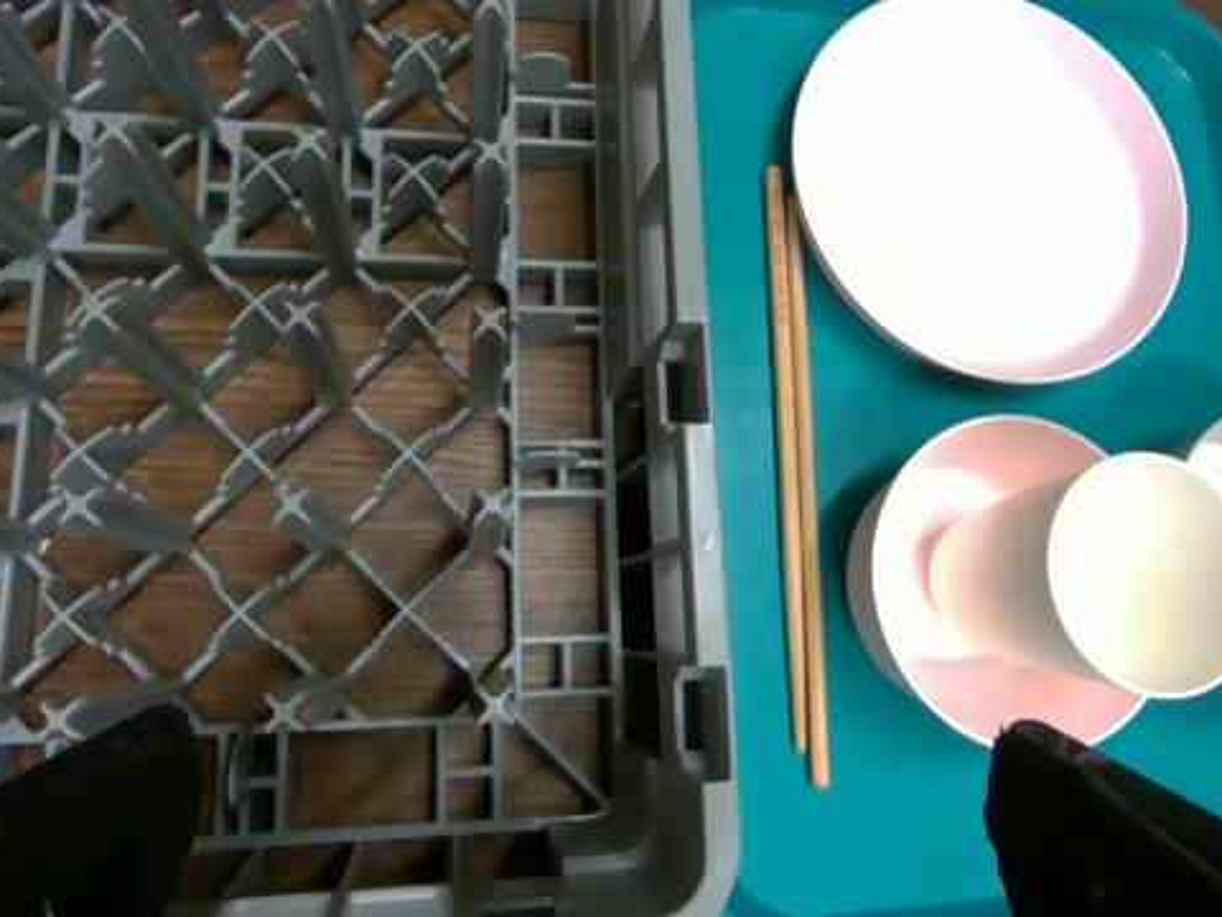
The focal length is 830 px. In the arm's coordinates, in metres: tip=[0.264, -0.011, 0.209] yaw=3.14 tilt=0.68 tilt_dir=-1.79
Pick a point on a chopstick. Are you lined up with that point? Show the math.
Chopstick: pixel (775, 174)
Going straight down, the gripper lands at: (497, 672)
Gap right in the picture ≈ 0.113 m
Gap up in the picture ≈ 0.207 m
Picture right, in the arm's axes = (cos(yaw), sin(yaw)) = (cos(3.14), sin(3.14)) = (-1.000, 0.002)
Picture up, in the arm's axes = (-sin(yaw), cos(yaw)) = (-0.002, -1.000)
Move = gap right × picture right + gap up × picture up = 0.113 × (-1.000, 0.002) + 0.207 × (-0.002, -1.000) = (-0.113, -0.207) m
Goal = tip + move = (0.264, -0.011) + (-0.113, -0.207) = (0.151, -0.218) m
Length of the move = √((-0.113)² + (-0.207)²) = 0.236 m
Lined up (within 0.02 m)? 0.236 ≥ 0.02, so no
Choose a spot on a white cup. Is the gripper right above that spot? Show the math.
White cup: pixel (1095, 574)
Going straight down, the gripper lands at: (497, 672)
Gap right in the picture ≈ 0.179 m
Gap up in the picture ≈ 0.031 m
Picture right, in the arm's axes = (cos(yaw), sin(yaw)) = (cos(3.14), sin(3.14)) = (-1.000, 0.002)
Picture up, in the arm's axes = (-sin(yaw), cos(yaw)) = (-0.002, -1.000)
Move = gap right × picture right + gap up × picture up = 0.179 × (-1.000, 0.002) + 0.031 × (-0.002, -1.000) = (-0.179, -0.031) m
Goal = tip + move = (0.264, -0.011) + (-0.179, -0.031) = (0.085, -0.042) m
Length of the move = √((-0.179)² + (-0.031)²) = 0.182 m
Lined up (within 0.02 m)? 0.182 ≥ 0.02, so no
